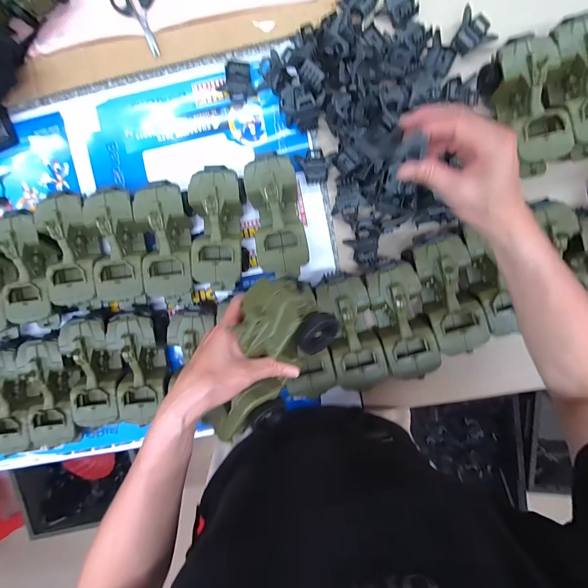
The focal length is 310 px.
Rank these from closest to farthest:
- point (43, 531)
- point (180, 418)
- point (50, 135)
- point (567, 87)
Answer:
point (180, 418) < point (567, 87) < point (50, 135) < point (43, 531)

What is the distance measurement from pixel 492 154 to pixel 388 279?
0.24m

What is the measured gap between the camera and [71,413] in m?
0.51

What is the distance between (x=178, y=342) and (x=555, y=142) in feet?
2.07

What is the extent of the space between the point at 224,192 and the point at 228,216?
0.148ft

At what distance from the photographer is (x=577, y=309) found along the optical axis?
0.926 feet

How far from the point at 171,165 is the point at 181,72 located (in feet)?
0.51

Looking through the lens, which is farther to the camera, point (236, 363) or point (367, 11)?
point (367, 11)

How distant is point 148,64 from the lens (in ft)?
1.74

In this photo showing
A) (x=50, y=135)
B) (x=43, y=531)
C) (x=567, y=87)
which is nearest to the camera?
(x=567, y=87)

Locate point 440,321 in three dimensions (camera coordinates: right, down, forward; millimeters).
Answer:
(221, 41, 468)

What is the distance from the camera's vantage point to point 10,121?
0.55 m

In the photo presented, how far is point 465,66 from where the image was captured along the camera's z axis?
493mm

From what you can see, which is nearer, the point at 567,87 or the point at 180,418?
the point at 180,418

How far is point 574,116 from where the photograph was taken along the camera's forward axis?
1.431 feet

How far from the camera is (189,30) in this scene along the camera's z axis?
51.6cm

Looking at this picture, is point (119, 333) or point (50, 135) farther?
point (50, 135)

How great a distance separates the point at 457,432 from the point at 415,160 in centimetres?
104.0

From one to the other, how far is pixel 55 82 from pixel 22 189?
0.20m

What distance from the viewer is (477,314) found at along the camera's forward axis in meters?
0.47

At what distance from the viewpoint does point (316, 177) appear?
0.52 metres

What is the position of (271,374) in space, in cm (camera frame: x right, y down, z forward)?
(-2.3, 8.0, 30.8)

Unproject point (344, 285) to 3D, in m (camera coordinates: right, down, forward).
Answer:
(0.077, -0.013, 0.474)
